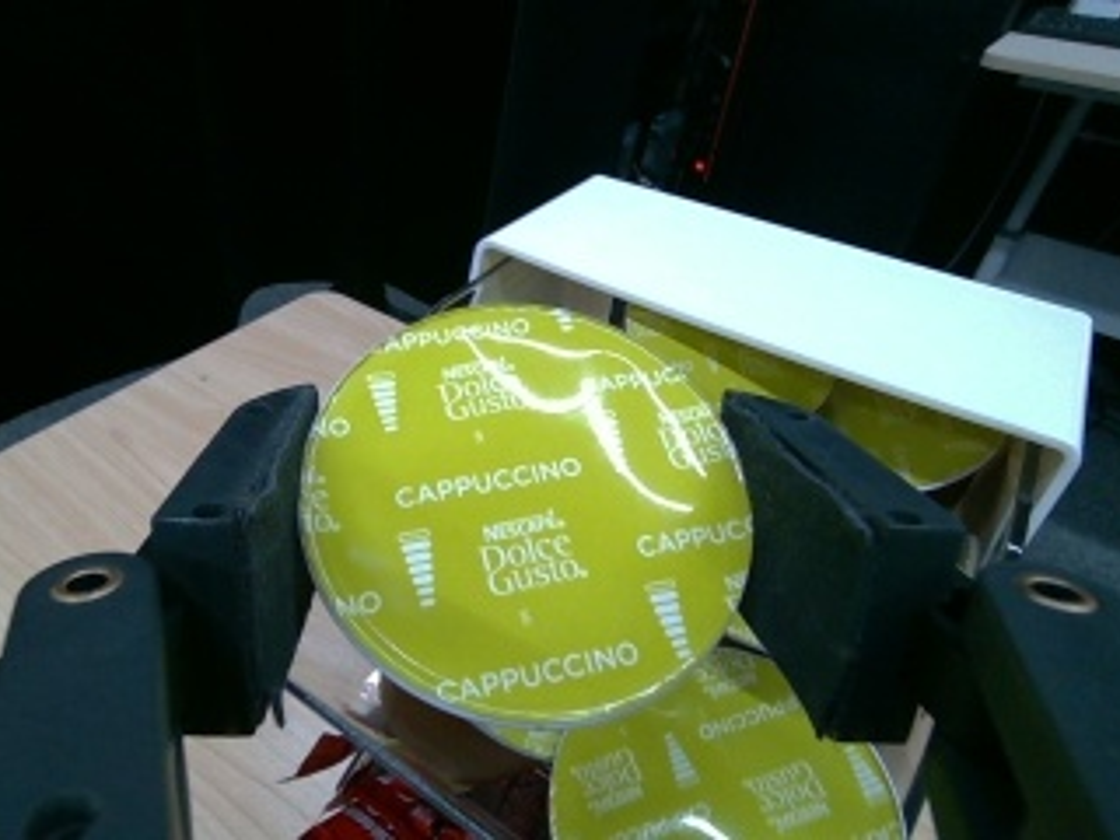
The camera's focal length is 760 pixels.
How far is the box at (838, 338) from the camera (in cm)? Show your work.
Actual size ≈ 13.7 cm
Edges: (565, 196), (1077, 463)
Size in pixels = sqrt((1077 - 565)^2 + (463 - 196)^2) = 577 px
Depth = focal length * actual size / size in pixels = 760 * 13.7 / 577 = 18.0 cm
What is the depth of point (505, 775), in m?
0.140
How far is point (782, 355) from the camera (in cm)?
16.5
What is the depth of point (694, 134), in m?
1.847
